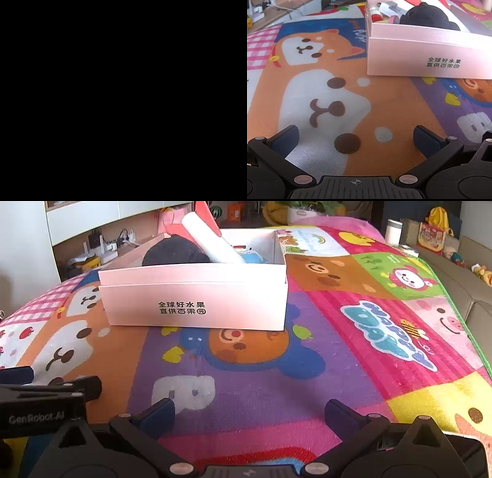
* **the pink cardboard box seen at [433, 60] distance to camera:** 21.0cm.
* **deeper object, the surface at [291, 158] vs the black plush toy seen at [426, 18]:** The black plush toy seen at [426, 18].
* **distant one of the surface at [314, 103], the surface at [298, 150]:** The surface at [314, 103].
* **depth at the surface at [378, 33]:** 18.7cm.
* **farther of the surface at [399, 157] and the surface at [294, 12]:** The surface at [294, 12].
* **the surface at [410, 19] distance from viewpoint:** 20.0cm.
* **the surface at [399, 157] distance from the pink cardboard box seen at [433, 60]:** 12.9cm.
